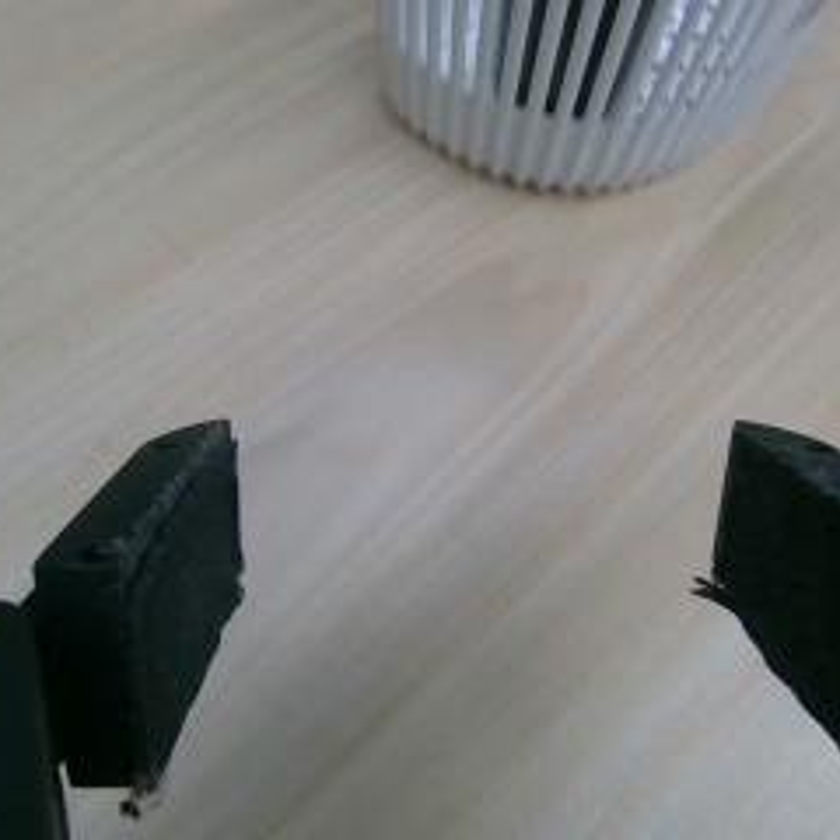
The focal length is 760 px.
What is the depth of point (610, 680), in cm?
17.2
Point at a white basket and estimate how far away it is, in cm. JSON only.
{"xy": [575, 96], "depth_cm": 19.5}
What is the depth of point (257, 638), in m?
0.17
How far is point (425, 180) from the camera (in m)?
0.23
